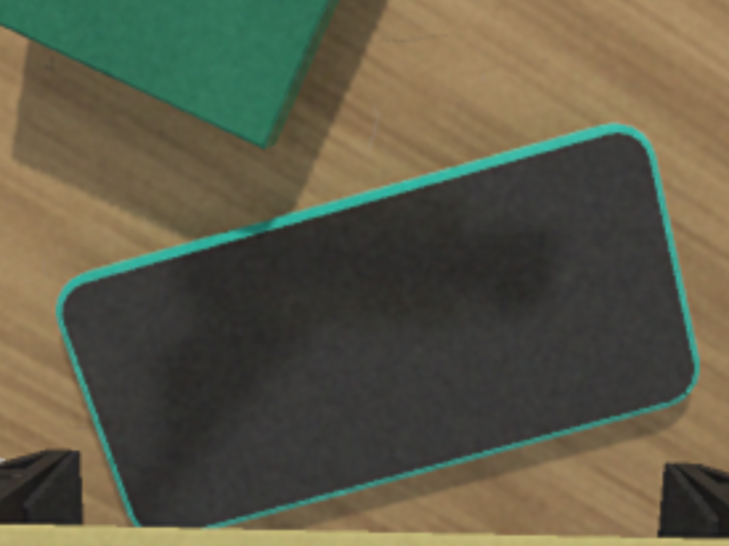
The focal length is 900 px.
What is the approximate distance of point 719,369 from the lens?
0.748 ft

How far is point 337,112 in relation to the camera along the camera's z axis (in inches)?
8.54

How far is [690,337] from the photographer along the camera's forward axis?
218mm

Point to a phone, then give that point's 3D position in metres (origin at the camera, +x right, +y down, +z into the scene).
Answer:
(385, 332), at (0.005, 0.015, 0.218)

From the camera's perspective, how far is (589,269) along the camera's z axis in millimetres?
215

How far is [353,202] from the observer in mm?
213

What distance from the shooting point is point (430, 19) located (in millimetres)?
213
